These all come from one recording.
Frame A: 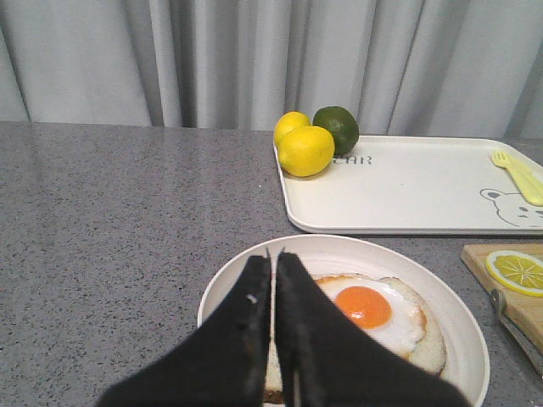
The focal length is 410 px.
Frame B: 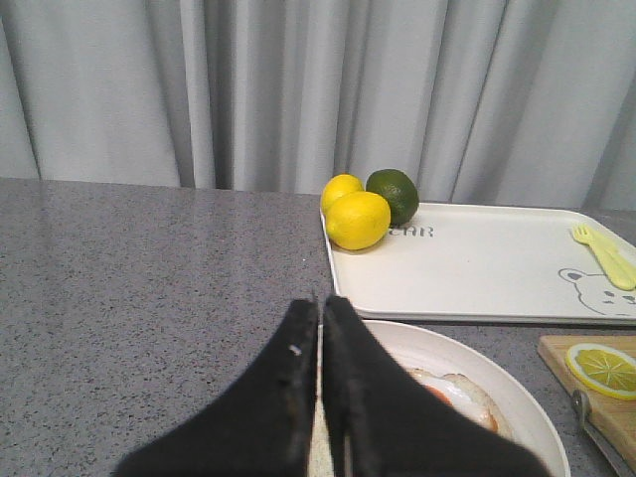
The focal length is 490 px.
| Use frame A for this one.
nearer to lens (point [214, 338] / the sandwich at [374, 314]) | point [214, 338] |
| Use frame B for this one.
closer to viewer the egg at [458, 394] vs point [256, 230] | the egg at [458, 394] |
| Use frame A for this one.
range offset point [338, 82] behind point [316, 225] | 10.0 in |
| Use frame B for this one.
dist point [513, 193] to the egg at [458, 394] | 21.6 in |
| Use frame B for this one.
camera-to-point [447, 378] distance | 13.7 in |
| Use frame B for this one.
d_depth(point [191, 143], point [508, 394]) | 15.0 in |
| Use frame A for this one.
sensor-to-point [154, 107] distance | 28.2 in |
